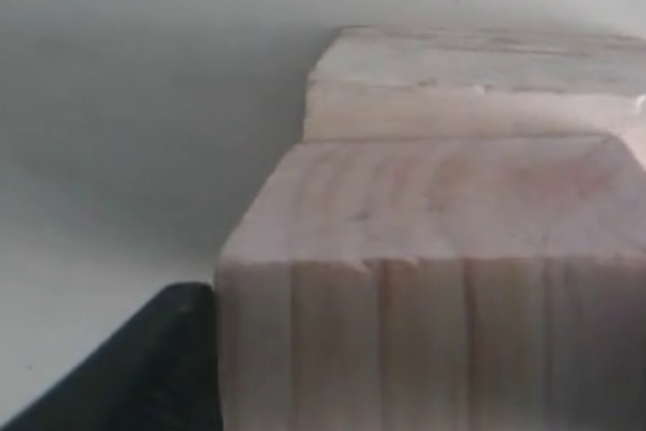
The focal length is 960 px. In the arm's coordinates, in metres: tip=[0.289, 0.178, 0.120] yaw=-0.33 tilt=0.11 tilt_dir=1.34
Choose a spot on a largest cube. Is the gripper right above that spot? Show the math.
Largest cube: at (515, 87)
Going straight down, the gripper lands at: (455, 352)
Error right in the image ≈ 0.012 m
Error up in the image ≈ 0.019 m
Image right, in the arm's axes = (cos(yaw), sin(yaw)) = (cos(-0.33), sin(-0.33)) = (0.946, -0.324)
Image up, in the arm's axes = (-sin(yaw), cos(yaw)) = (0.324, 0.946)
Move = error right * image right + error up * image up = 0.012 * (0.946, -0.324) + 0.019 * (0.324, 0.946) = (0.018, 0.014) m
New position = tip + move = (0.289, 0.178) + (0.018, 0.014) = (0.307, 0.192) m
Distance to move = sqrt(0.018^2 + 0.014^2) = 0.023 m
Lined up (within 0.02 m)? 0.023 >= 0.02, so no
